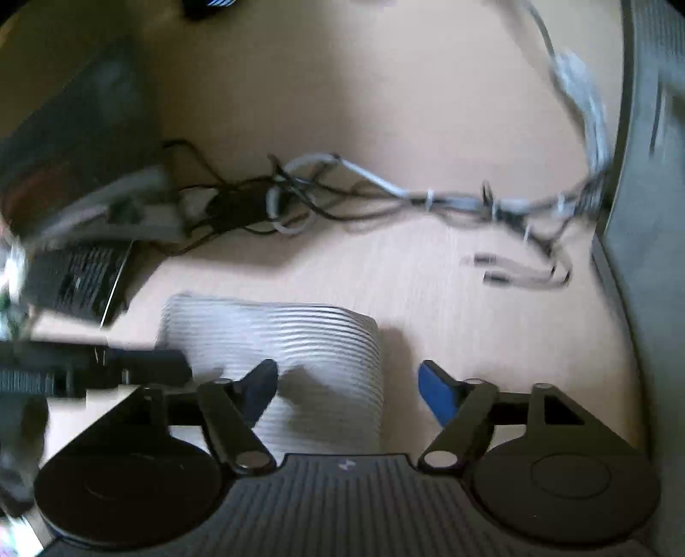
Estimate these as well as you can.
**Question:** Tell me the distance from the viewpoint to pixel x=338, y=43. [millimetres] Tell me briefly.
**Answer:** The range from the camera to pixel x=338, y=43 is 267 millimetres.

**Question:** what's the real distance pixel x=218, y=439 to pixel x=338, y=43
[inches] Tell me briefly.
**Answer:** The straight-line distance between pixel x=218, y=439 and pixel x=338, y=43 is 14.3 inches.

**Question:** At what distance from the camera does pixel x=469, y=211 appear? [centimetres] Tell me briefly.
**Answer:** In camera coordinates, pixel x=469, y=211 has a depth of 32.6 centimetres.

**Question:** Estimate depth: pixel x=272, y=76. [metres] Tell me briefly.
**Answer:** In this image, the depth of pixel x=272, y=76 is roughly 0.310 metres.

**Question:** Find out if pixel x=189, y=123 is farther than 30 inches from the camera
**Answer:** No.

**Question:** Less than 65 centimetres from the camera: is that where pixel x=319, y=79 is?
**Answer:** Yes.

